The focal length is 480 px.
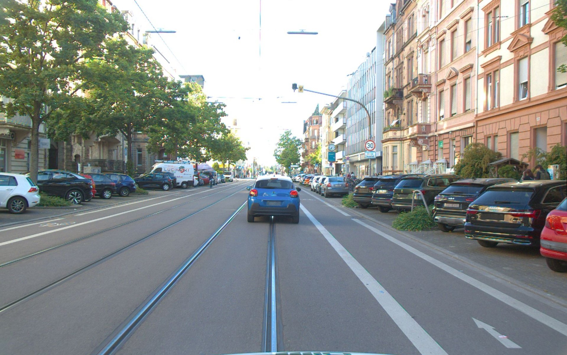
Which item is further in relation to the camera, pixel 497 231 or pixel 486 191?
pixel 486 191

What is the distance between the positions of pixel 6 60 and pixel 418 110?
31599 millimetres

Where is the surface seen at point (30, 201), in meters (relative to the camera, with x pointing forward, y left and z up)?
(18.31, 9.88, -0.97)

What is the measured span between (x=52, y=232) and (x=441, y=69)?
30.9m

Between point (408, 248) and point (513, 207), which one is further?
point (408, 248)

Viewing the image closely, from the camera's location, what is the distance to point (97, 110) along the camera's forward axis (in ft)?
110

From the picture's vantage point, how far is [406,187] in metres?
17.7

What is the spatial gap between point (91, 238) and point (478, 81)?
84.3ft

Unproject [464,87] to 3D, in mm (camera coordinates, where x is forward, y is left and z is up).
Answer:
(31732, -11728, 5494)

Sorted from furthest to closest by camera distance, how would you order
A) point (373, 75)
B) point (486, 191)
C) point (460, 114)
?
point (373, 75)
point (460, 114)
point (486, 191)

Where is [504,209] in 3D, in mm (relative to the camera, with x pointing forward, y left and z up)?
(9685, -4404, -668)

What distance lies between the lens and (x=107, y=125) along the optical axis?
1433 inches

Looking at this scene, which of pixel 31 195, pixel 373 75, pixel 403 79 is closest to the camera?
pixel 31 195

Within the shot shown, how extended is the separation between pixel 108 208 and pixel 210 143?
39811mm

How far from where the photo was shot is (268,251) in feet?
31.3

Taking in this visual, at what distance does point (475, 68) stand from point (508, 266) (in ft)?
79.8

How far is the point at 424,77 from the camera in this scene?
132 ft

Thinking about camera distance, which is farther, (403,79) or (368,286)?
(403,79)

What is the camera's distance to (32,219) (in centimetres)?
1700

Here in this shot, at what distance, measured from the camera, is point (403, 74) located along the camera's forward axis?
46956 mm

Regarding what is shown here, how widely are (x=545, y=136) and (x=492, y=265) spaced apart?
17745 mm

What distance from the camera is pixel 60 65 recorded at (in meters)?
19.7

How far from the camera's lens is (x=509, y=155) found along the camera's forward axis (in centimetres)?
2590
